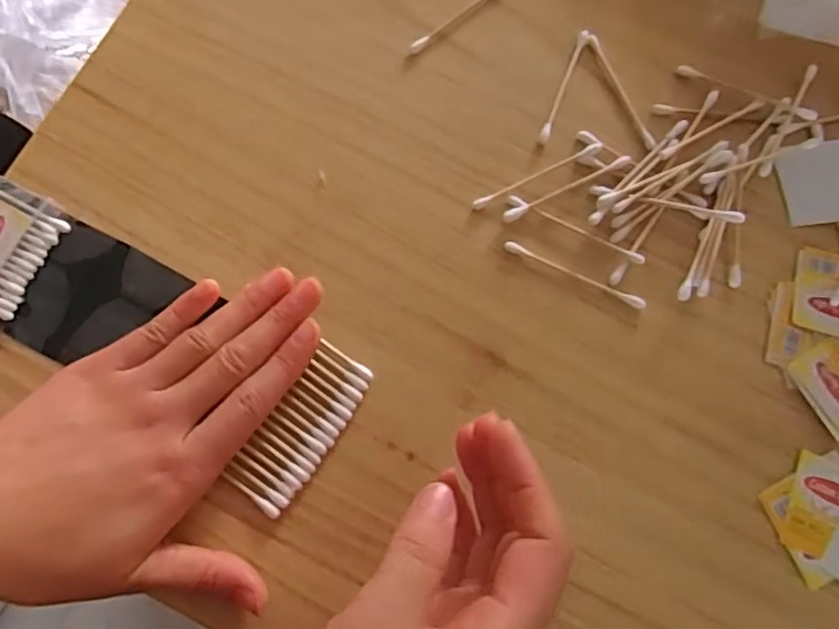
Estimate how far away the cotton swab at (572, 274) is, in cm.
30.6
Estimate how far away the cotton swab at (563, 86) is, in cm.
33.3
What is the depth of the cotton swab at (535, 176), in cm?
31.9
